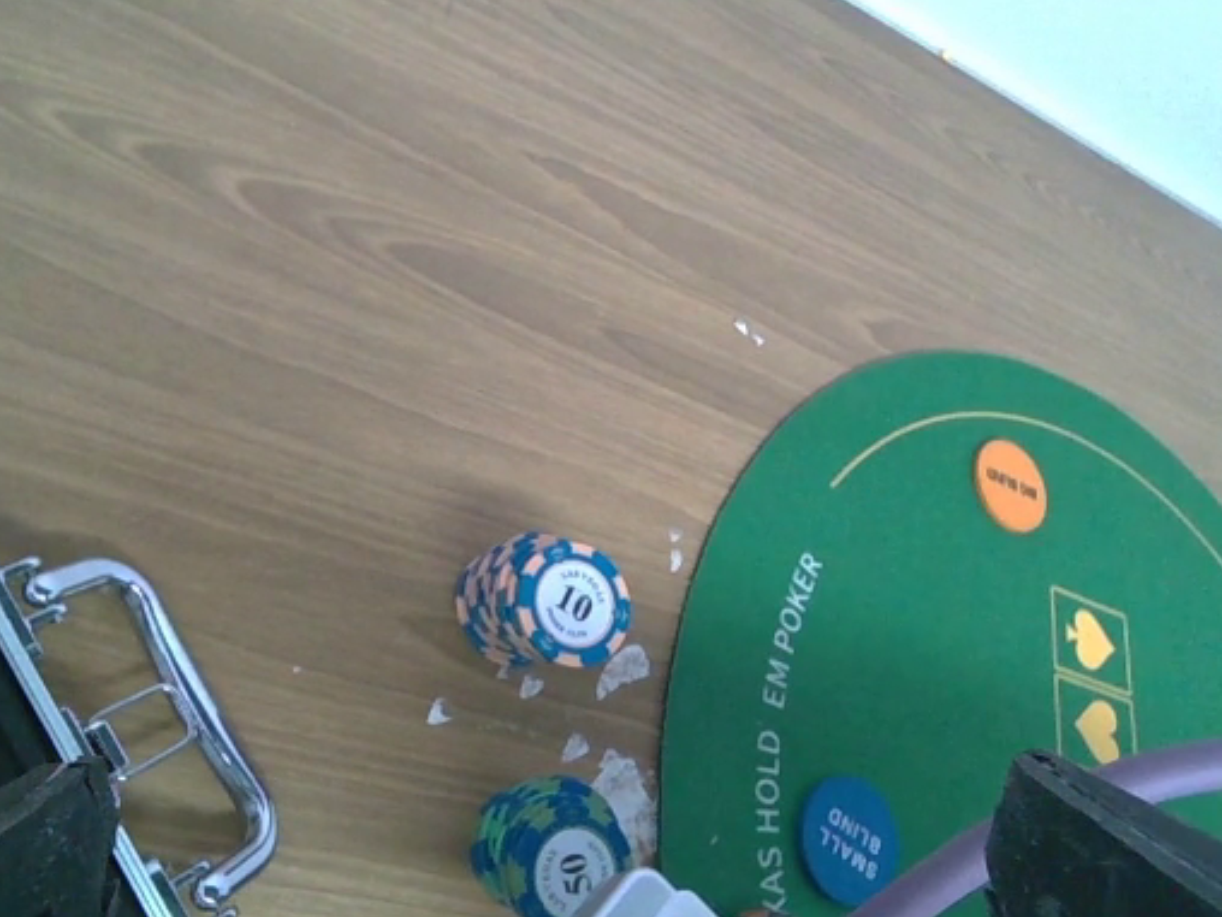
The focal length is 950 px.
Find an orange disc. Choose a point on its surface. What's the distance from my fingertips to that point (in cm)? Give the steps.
Where the fingertips would meet: at (547, 818), depth ≈ 9.5 cm
Orange disc: at (1011, 487), depth ≈ 47.9 cm
Ahead = object depth - fingertip depth = 47.9 - 9.5 = 38.4 cm
Right of the fingertips ≈ 24.0 cm
Down from the fingertips ≈ -3.0 cm
Total distance = √(ahead² + right² + down²) = √(38.4² + 24.0² + (-3.0)²) = 45.4 cm
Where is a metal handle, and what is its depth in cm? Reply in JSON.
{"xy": [49, 588], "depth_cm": 26.0}
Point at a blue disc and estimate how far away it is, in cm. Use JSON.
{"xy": [850, 848], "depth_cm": 36.7}
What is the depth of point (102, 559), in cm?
28.0
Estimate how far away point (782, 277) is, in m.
0.461
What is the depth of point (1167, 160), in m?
0.668
